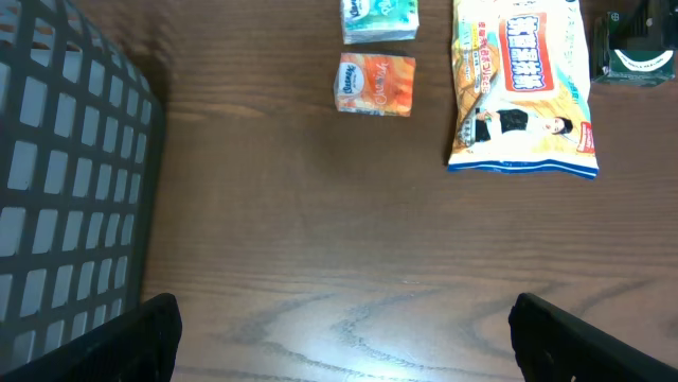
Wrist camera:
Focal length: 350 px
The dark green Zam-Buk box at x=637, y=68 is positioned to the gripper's right.
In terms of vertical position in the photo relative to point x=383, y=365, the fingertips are further up.
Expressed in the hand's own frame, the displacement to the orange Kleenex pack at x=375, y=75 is 0.032m to the right, 0.027m up and 0.269m forward.
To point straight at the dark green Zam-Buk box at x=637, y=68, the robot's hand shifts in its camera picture up.
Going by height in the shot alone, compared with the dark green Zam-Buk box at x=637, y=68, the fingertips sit lower.
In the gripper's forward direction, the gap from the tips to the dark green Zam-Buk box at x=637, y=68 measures 0.265m.
